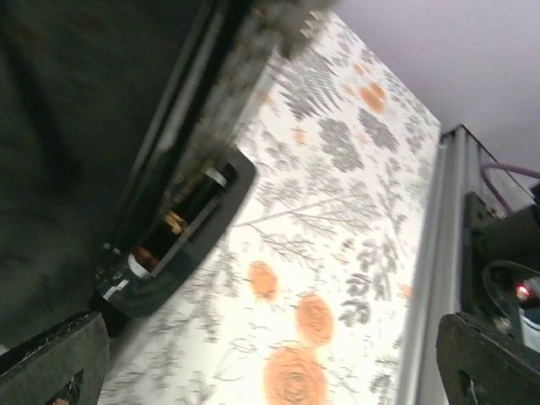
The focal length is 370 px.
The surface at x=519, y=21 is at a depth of 51 cm.
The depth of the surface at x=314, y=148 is 31 cm.
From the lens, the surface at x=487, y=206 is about 46 cm away.
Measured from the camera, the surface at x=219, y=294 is 18 cm away.
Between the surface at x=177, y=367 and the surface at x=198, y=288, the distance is 4 cm.
